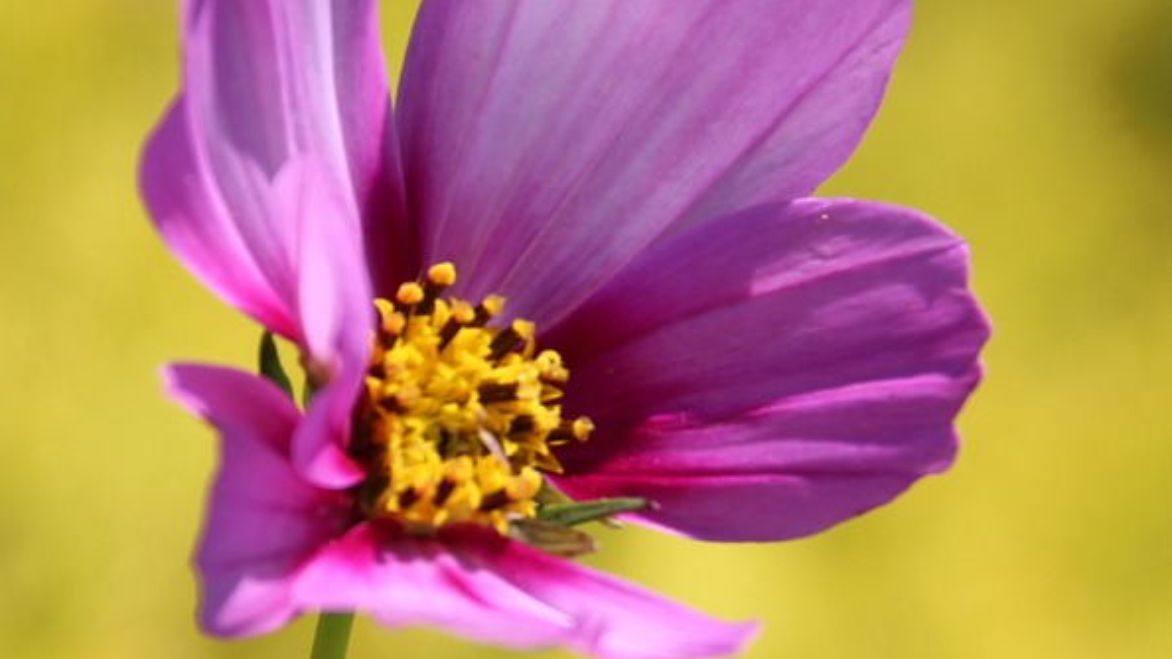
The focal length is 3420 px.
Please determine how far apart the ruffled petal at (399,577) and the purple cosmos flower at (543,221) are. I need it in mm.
38

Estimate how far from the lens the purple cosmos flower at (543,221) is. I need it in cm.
24.9

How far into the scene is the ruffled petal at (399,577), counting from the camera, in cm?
22.1

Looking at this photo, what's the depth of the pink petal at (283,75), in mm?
228

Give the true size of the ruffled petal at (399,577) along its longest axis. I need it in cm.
3.5

